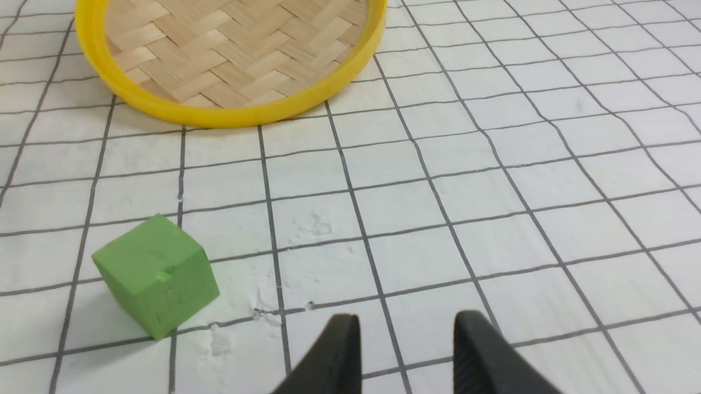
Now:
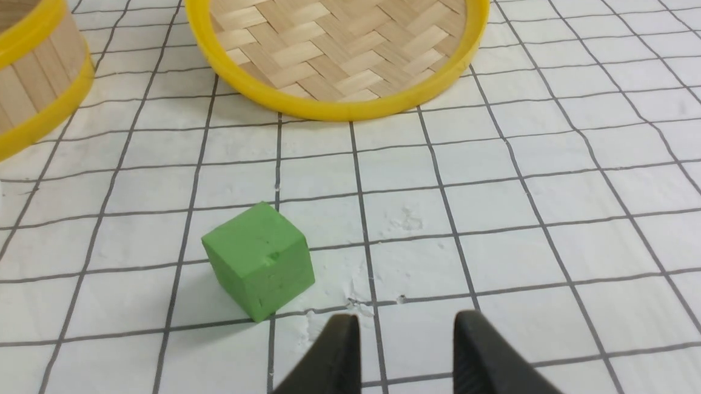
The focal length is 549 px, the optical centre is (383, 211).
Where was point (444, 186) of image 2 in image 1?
[354, 190]
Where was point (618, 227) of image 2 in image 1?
[518, 222]
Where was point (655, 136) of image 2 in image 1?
[553, 133]
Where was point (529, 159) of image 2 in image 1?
[436, 160]
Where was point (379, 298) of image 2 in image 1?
[287, 306]
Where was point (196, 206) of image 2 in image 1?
[92, 221]
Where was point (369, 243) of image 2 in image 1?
[277, 251]
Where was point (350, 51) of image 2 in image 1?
[258, 56]
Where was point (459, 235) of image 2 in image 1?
[368, 238]
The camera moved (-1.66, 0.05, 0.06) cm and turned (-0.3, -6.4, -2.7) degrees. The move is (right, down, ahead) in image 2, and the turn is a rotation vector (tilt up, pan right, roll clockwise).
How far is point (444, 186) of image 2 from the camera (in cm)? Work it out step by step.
Same point in image 1: (354, 190)
Lens distortion: small
Corrected for the turn = (354, 190) rotated by (0.3, 6.4, 2.7) degrees = (416, 187)
Parallax in x = 416 - 444 = -28 px
Pixels from centre = 416 - 383 = 33 px
Depth = (focal length * move right - pixels from centre * move ahead) / parallax = (549 * (-1.66) - 33 * 0.06) / (-28) = (-911.34 - 1.98) / (-28) = -913.32 / (-28) = 32.6 cm
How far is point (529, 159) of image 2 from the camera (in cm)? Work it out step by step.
Same point in image 1: (436, 160)
Lens distortion: small
Corrected for the turn = (436, 160) rotated by (0.3, 6.4, 2.7) degrees = (501, 160)
Parallax in x = 501 - 529 = -28 px
Pixels from centre = 501 - 383 = 118 px
Depth = (focal length * move right - pixels from centre * move ahead) / parallax = (549 * (-1.66) - 118 * 0.06) / (-28) = (-911.34 - 7.08) / (-28) = -918.42 / (-28) = 32.8 cm
